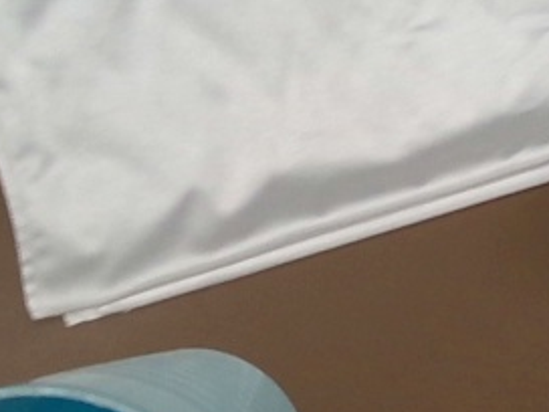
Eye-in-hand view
<question>What is the direct line distance between the surface at (505, 57) and the surface at (53, 41)? Roughly is fine.</question>
<answer>31 cm</answer>
<question>What is the depth value of the surface at (53, 41)? Roughly is fine.</question>
<answer>57 cm</answer>
<question>What distance separates the surface at (505, 57) from the camera? Roughly is fine.</question>
<answer>50 cm</answer>
